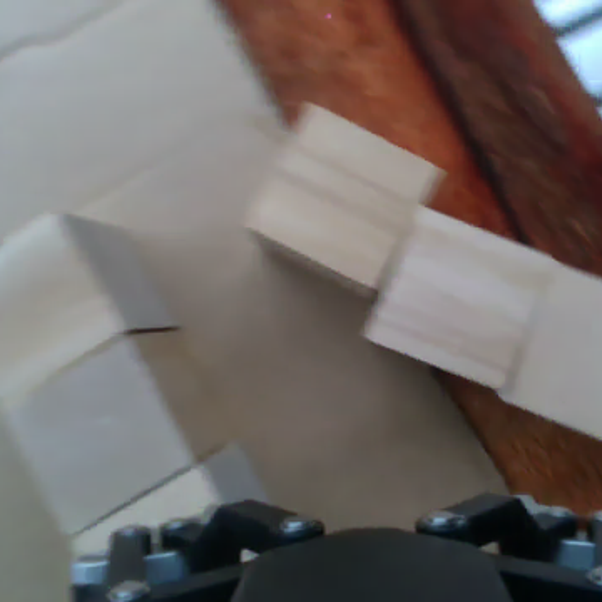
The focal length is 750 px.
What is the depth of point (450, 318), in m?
0.30
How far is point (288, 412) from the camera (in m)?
0.36
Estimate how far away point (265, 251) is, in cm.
36.4
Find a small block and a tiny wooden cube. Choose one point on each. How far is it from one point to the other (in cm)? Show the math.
Small block: at (469, 278), depth ≈ 30.4 cm
Tiny wooden cube: at (40, 300), depth ≈ 30.8 cm
Gap across the image ≈ 17.4 cm
Depth gap = 30.8 - 30.4 = 0.4 cm
Total distance = √(gap across the image² + depth gap²) = √(17.4² + 0.4²) = 17.4 cm
